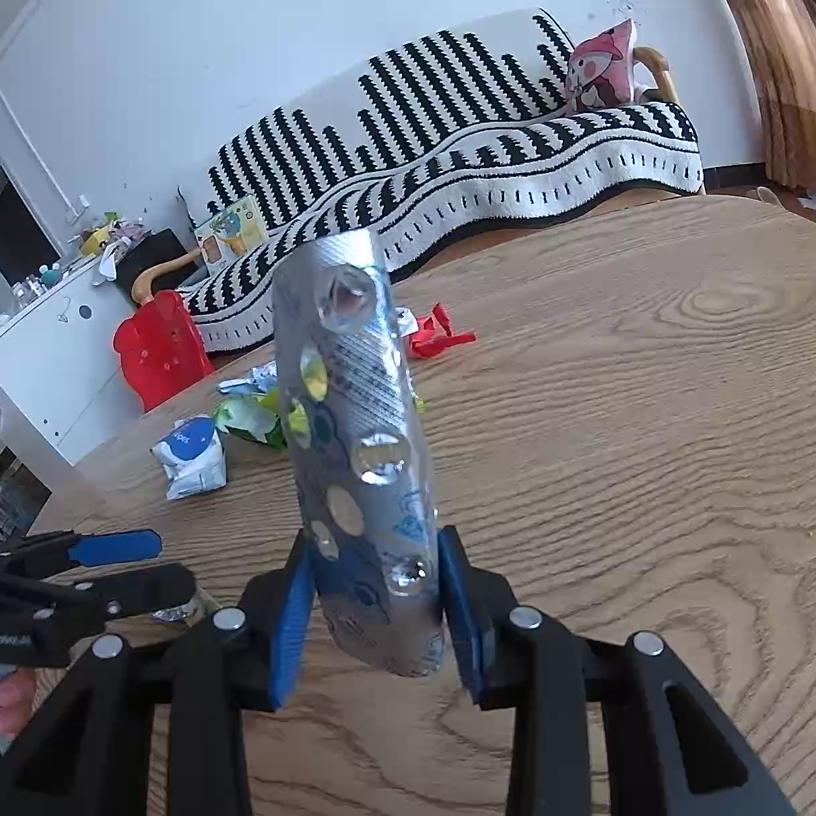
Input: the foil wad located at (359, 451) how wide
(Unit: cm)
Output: 3.3 cm
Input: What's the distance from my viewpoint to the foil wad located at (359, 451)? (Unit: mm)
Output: 90 mm
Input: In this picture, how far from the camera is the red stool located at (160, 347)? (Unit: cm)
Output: 103.6 cm
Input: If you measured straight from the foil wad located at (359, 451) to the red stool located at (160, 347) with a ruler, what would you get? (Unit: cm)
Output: 115.8 cm
